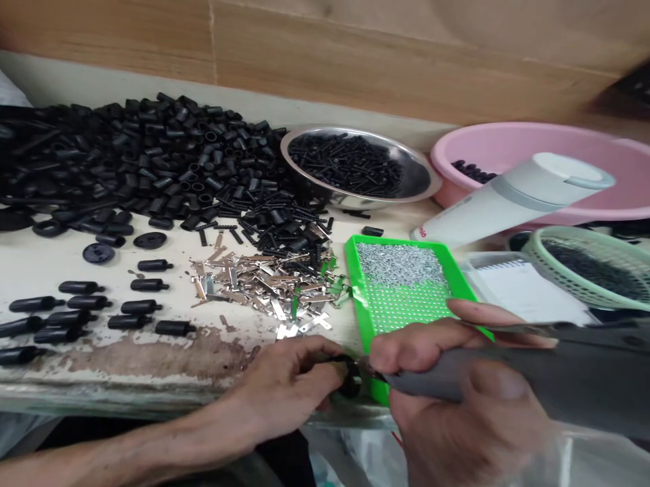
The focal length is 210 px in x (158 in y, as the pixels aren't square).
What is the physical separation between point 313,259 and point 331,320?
102mm

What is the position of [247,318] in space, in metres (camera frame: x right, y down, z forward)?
(-0.089, 0.116, 0.232)

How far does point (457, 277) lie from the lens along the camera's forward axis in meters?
0.343

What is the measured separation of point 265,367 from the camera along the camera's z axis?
0.516ft

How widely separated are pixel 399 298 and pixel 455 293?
0.270 feet

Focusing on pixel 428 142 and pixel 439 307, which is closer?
pixel 439 307

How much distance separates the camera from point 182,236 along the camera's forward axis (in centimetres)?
26.4

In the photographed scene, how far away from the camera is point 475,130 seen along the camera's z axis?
1.618 ft

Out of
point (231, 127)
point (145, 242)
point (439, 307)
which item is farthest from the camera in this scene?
point (231, 127)

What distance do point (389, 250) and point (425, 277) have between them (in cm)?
6.7

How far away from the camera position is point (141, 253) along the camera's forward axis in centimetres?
22.9

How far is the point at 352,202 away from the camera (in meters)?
0.388

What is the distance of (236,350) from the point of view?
21.0cm

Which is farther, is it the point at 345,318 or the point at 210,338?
the point at 345,318

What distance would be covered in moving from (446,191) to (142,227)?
0.518m

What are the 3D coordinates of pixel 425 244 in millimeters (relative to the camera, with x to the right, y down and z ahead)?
(146, 3, 375)

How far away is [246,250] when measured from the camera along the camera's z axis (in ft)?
0.934

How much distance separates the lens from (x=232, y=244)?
0.285 metres

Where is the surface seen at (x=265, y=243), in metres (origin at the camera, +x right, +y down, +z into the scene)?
(-0.086, 0.001, 0.297)

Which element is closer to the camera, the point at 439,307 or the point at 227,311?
the point at 227,311

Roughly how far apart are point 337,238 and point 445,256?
0.503 ft

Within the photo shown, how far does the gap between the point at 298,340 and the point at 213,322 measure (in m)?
0.103

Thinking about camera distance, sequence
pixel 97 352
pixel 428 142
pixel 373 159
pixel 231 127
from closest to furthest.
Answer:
pixel 97 352
pixel 231 127
pixel 373 159
pixel 428 142
